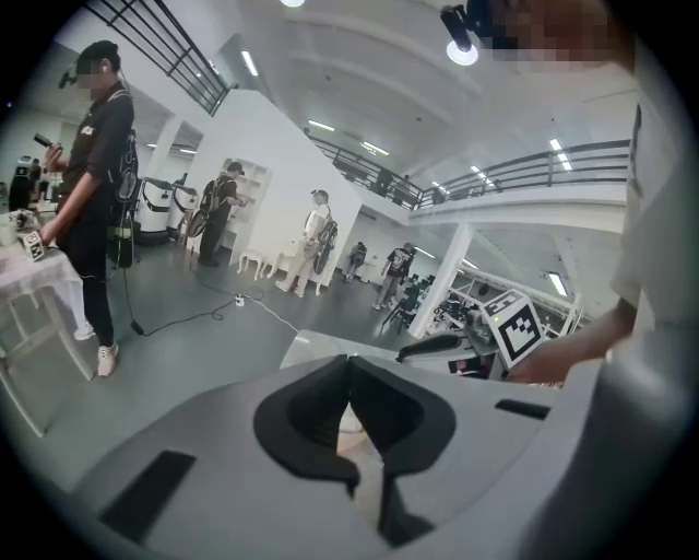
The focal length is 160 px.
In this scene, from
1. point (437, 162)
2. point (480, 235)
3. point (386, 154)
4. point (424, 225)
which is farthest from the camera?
point (386, 154)

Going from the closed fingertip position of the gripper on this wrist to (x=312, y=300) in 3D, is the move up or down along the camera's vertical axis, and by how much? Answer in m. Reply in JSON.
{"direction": "down", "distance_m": 0.331}

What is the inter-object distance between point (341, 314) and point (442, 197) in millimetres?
4238

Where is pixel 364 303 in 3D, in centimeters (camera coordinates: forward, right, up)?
(394.3, 36.9, -59.2)

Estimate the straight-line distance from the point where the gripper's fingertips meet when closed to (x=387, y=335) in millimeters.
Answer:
2967

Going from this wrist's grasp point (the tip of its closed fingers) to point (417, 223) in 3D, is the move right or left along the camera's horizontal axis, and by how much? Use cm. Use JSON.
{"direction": "right", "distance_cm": 193.3}

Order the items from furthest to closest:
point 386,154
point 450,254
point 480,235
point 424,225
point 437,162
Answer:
point 386,154 > point 437,162 > point 424,225 > point 480,235 > point 450,254

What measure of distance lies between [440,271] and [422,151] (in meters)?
5.272

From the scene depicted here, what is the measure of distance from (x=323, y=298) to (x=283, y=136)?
340.6 centimetres

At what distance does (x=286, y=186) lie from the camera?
2905 mm

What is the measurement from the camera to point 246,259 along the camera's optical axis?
286.0 cm

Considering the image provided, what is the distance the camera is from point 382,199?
15.127ft

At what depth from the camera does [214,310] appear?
149.2 centimetres

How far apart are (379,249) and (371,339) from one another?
12.167 feet

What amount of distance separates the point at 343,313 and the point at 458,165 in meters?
6.627

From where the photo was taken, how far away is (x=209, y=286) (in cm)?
179.6

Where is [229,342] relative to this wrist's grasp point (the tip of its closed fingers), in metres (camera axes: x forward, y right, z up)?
(1.139, -1.081, -0.524)

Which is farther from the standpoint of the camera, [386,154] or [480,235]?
[386,154]

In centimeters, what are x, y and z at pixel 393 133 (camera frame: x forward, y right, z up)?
(486.2, 166.2, 538.8)

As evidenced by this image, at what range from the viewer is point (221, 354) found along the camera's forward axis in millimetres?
1088

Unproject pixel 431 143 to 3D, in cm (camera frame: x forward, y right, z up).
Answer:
(449.1, 292.0, 476.1)

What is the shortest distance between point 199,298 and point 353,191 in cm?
319.6

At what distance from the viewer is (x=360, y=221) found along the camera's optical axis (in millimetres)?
5319

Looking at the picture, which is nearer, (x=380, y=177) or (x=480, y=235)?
(x=480, y=235)

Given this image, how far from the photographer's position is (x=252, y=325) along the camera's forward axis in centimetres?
162.3

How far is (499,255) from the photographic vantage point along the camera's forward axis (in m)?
3.530
